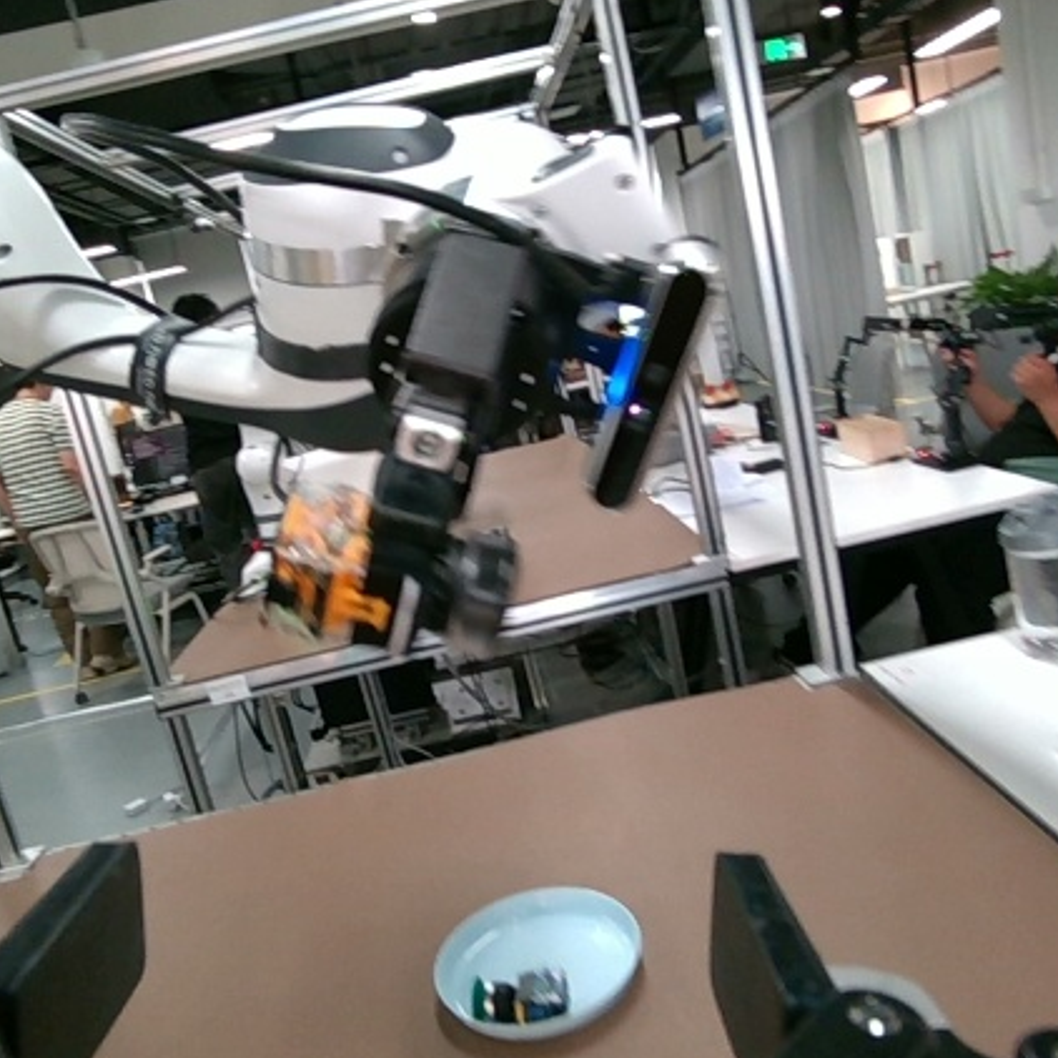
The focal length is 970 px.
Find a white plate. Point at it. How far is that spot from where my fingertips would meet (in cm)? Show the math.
Where the fingertips would meet: pixel (436, 871), depth ≈ 16.4 cm
White plate: pixel (570, 928), depth ≈ 87.4 cm
Forward = object depth − fingertip depth = 87.4 − 16.4 = 71.0 cm
Right of the fingertips ≈ 7.4 cm
Down from the fingertips ≈ 31.2 cm
Total distance = √(forward² + right² + down²) = √(71.0² + 7.4² + 31.2²) = 77.9 cm
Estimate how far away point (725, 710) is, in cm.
127.5
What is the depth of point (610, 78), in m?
1.778
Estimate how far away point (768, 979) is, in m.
0.117
